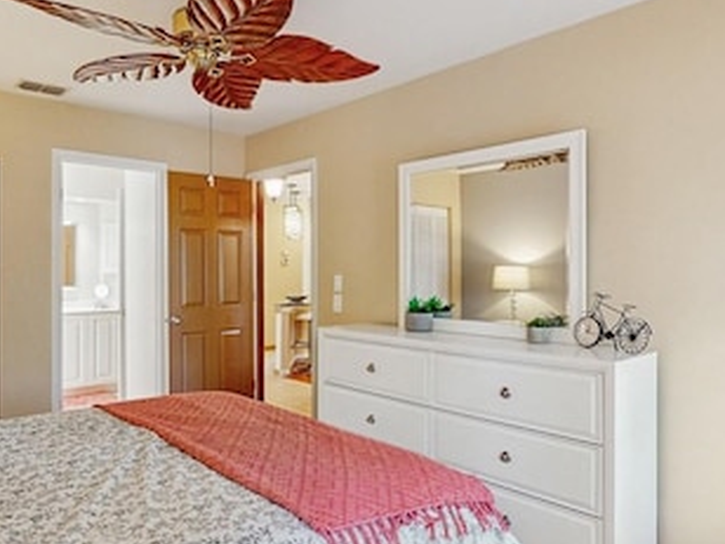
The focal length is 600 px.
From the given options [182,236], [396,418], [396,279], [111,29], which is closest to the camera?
[111,29]

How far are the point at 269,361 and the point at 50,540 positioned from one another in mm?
6400

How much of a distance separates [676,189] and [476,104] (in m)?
1.12

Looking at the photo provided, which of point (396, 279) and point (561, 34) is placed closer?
point (561, 34)

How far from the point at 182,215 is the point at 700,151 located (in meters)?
3.28

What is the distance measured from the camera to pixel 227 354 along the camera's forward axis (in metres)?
4.66

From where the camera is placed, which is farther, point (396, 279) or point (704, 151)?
point (396, 279)

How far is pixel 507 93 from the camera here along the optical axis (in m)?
3.17

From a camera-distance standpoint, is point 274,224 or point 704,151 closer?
point 704,151

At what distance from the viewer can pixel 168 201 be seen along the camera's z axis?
431 cm

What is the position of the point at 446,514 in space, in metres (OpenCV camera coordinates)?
(0.21, 0.63, 1.60)

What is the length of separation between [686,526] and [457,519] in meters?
1.50

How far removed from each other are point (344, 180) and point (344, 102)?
520 mm

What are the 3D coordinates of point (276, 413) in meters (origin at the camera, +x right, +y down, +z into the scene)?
(-0.35, 0.55, 2.32)

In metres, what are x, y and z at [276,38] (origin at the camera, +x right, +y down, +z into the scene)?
(-0.30, -0.78, 1.99)

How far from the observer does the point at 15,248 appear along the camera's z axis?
11.8 ft

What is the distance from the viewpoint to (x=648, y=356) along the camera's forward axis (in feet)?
8.41

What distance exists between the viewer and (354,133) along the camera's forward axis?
4012 millimetres

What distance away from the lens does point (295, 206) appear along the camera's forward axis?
291 inches

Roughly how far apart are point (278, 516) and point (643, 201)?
6.87ft

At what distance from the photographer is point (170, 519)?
1.36m

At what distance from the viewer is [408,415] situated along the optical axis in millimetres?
3001

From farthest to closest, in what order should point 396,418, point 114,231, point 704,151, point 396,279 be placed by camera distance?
point 114,231 → point 396,279 → point 396,418 → point 704,151
